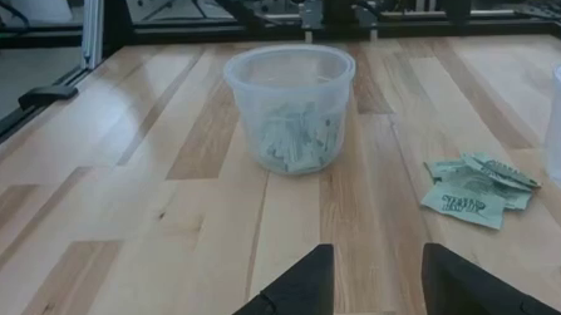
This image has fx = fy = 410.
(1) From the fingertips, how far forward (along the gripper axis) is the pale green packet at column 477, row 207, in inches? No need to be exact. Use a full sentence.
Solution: The along-axis distance from the fingertips to the pale green packet at column 477, row 207 works out to 8 in.
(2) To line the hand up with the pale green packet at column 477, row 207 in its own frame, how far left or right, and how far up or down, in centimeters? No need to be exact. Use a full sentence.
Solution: The in-plane displacement from the gripper axis to the pale green packet at column 477, row 207 amounts to 9 cm right and 7 cm down.
